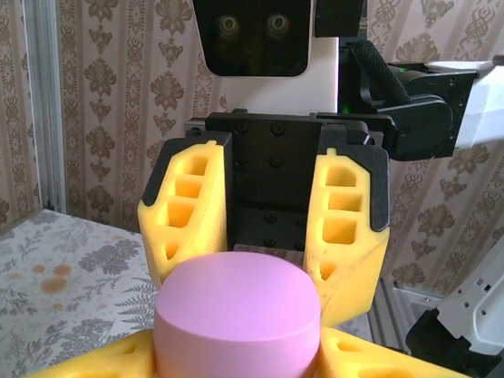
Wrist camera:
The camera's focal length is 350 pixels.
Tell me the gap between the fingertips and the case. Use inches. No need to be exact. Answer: Approx. 1 in
